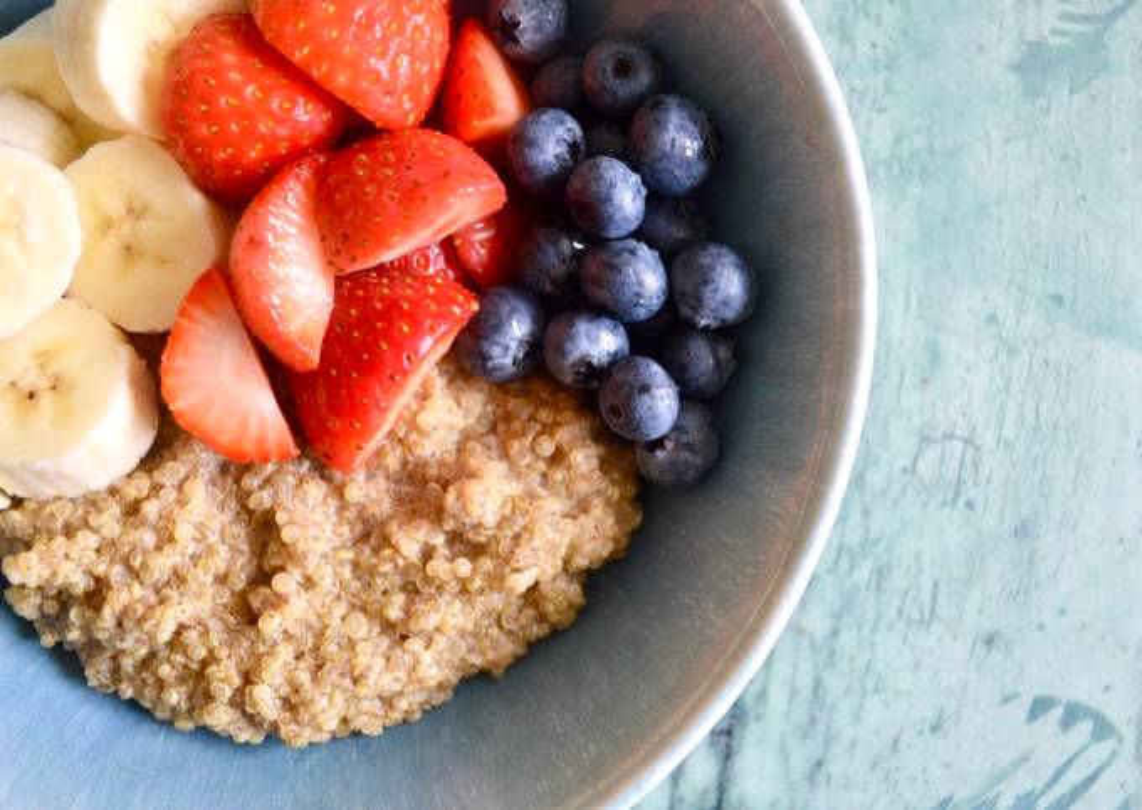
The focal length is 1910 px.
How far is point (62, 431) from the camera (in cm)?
29.3
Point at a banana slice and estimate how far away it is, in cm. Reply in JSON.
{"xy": [141, 232], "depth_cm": 29.9}
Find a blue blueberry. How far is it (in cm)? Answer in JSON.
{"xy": [674, 145], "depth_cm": 29.2}
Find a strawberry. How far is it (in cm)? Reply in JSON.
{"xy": [284, 266], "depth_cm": 28.9}
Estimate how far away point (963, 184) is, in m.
0.337
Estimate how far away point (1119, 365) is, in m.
0.339
